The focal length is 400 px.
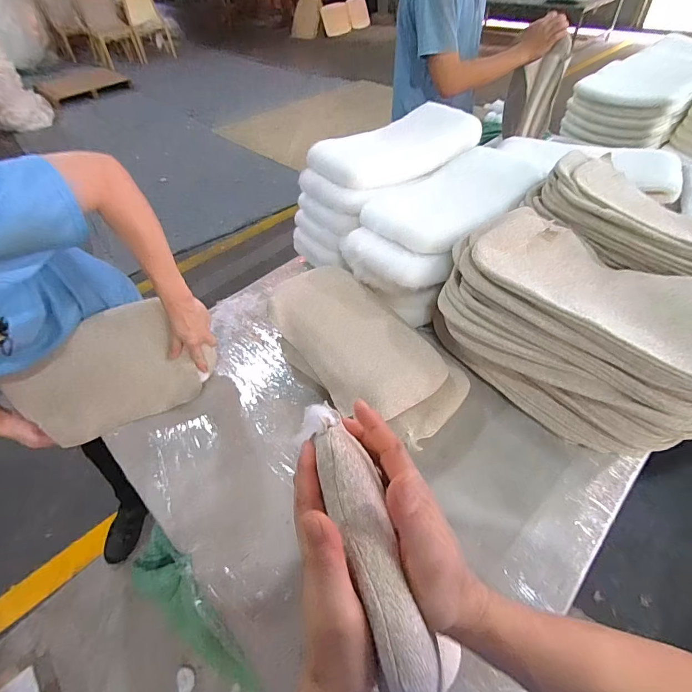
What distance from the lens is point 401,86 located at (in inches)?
54.48

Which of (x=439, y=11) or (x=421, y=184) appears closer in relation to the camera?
(x=421, y=184)

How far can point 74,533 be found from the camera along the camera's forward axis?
152.3 centimetres

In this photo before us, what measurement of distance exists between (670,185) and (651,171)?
0.222 ft

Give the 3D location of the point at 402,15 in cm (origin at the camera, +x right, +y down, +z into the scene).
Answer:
(17.3, -101.7, 123.2)

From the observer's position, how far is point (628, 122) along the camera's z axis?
2007 millimetres

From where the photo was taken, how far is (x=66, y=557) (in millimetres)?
1455

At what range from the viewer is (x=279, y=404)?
0.897m

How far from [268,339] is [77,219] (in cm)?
50.3

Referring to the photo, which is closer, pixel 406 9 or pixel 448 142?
pixel 448 142

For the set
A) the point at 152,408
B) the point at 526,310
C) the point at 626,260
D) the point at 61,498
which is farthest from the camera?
the point at 61,498

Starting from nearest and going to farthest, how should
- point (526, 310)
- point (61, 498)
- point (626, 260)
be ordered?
1. point (526, 310)
2. point (626, 260)
3. point (61, 498)

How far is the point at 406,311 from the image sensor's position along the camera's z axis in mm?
1006

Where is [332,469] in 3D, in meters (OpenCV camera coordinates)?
(-0.010, 0.095, 0.308)

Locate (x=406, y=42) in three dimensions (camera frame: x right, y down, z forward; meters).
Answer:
(0.191, -0.957, 1.262)

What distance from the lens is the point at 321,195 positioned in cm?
101.0

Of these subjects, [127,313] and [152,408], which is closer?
[127,313]

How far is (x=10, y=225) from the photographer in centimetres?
55.7

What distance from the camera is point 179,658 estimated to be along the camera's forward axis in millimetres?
1214

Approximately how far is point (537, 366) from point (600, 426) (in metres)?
0.149

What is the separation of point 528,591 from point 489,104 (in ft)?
6.502

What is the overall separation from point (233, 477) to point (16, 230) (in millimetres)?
531

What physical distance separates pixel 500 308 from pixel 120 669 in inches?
59.94
